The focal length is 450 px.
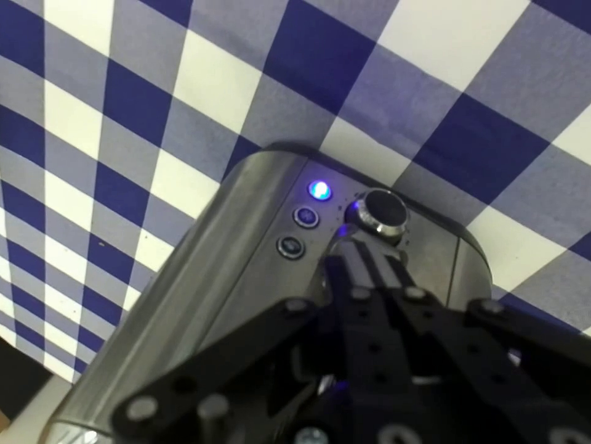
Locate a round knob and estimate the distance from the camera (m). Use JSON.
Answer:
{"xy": [386, 211], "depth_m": 0.197}

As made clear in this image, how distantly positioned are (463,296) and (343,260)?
77 mm

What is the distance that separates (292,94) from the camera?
0.23 m

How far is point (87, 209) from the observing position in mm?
356

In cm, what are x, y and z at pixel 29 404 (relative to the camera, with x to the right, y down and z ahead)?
(-57.6, 39.4, 95.4)

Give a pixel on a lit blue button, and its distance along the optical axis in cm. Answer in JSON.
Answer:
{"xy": [319, 189], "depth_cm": 21.1}

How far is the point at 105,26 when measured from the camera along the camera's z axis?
248 mm

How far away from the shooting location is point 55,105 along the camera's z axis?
29.9 centimetres

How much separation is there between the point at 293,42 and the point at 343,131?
51 millimetres

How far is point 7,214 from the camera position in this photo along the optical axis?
0.40 metres

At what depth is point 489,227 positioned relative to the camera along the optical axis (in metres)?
0.24

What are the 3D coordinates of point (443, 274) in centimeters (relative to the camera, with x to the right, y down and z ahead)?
(6.6, 2.3, 20.4)

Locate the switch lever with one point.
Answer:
[346,234]

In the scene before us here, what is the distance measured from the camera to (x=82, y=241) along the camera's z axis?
38.6cm

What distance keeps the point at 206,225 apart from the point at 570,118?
0.533ft

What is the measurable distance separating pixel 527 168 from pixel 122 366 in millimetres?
193

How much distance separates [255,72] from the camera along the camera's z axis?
23.3cm

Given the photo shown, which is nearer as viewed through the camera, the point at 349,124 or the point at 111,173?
the point at 349,124

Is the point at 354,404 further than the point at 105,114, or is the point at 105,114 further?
the point at 105,114

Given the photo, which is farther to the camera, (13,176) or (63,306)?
(63,306)
